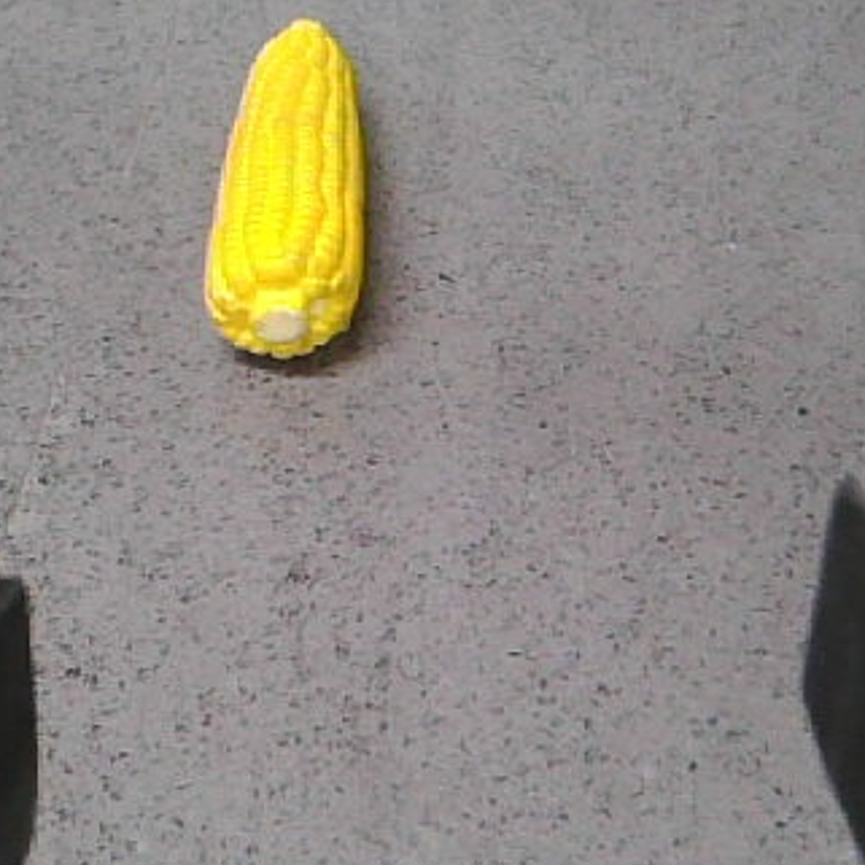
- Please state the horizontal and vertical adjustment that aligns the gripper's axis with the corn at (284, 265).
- left by 1.4 inches; down by 2.7 inches
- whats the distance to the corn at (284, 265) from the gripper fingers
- 11.4 inches
